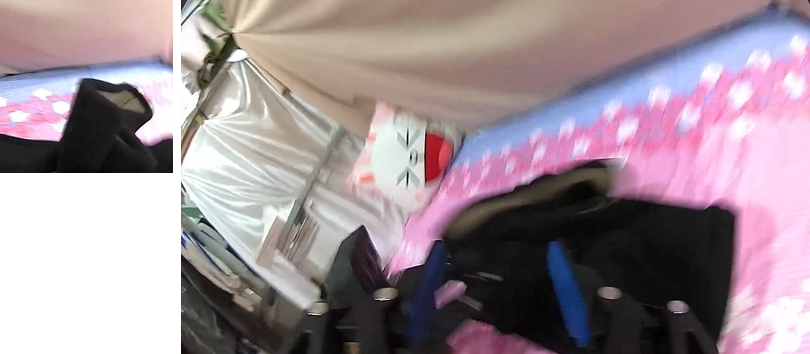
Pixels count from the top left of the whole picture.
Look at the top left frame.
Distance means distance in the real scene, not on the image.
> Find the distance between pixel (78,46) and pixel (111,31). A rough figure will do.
81mm.
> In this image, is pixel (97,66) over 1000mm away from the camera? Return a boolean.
False
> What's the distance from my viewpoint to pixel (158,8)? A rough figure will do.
391mm.
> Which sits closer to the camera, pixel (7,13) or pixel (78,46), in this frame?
Pixel (7,13).
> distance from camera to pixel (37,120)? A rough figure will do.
318mm.
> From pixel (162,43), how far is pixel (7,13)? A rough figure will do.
412mm.
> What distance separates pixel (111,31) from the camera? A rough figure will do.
394mm.
